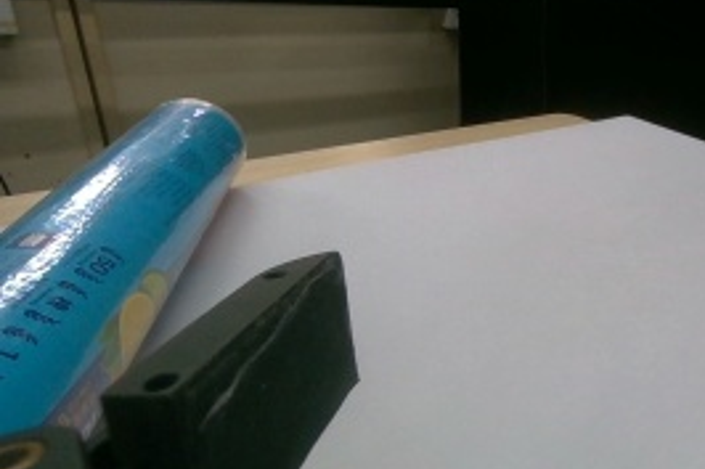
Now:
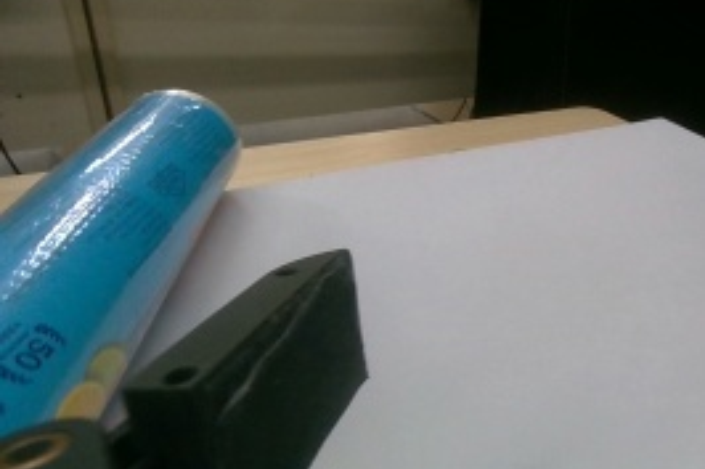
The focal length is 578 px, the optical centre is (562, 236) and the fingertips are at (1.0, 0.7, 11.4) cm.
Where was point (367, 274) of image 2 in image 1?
[357, 272]
